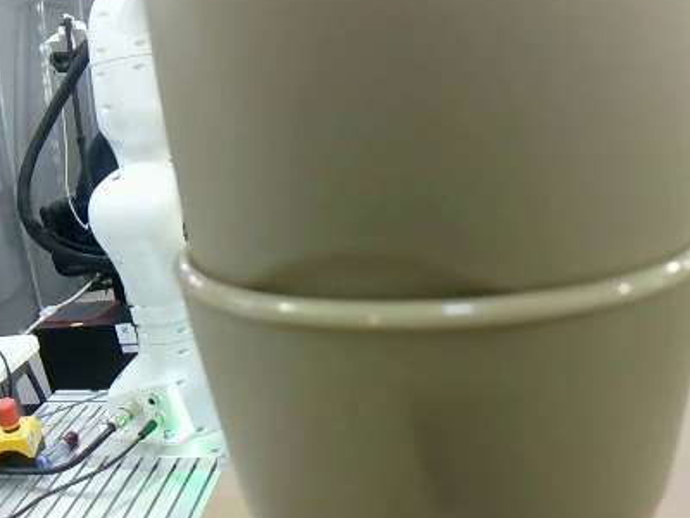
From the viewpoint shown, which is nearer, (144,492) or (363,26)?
(363,26)

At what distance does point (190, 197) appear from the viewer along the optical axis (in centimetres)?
6.9

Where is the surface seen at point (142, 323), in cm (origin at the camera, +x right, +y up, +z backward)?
(-29.3, -8.9, -85.1)

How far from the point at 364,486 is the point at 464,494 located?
0.037ft

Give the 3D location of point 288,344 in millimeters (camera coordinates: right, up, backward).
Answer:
(-6, -9, -62)

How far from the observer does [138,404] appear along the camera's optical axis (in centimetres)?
86.6

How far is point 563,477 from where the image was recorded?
63 mm

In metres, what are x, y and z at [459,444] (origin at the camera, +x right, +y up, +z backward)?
(0.012, -0.019, -0.061)

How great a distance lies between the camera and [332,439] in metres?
0.065

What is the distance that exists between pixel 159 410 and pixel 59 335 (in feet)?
5.611

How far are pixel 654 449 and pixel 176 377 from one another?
85.8 centimetres

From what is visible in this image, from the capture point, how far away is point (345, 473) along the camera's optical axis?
6.6cm

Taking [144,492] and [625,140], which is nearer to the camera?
[625,140]

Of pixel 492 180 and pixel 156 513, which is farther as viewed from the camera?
pixel 156 513

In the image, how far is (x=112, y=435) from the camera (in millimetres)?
864

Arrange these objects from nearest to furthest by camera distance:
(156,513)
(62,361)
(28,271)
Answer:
(156,513) → (62,361) → (28,271)

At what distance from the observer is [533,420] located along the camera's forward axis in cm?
6.0

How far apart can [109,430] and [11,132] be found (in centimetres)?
413.9

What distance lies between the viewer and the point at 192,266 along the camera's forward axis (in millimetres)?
74

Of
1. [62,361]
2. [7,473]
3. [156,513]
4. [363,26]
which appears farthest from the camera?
[62,361]

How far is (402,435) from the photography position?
2.44 inches

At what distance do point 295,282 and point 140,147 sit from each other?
732 millimetres

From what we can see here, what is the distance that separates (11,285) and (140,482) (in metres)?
4.052
